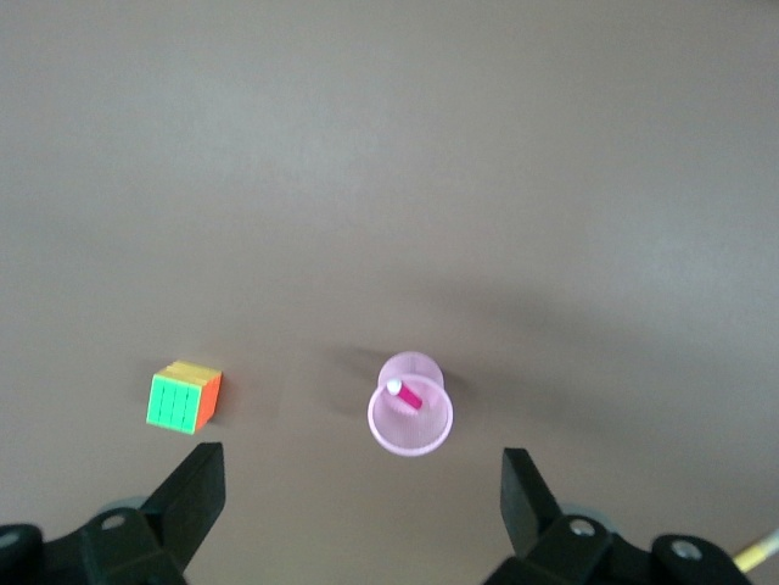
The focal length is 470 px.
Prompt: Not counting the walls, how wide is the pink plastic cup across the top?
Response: 8.1 centimetres

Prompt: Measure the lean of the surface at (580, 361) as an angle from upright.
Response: 90°

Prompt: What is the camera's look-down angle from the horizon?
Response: 81°

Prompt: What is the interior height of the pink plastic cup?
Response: 8.6 centimetres

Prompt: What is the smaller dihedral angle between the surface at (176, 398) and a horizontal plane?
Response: 1°

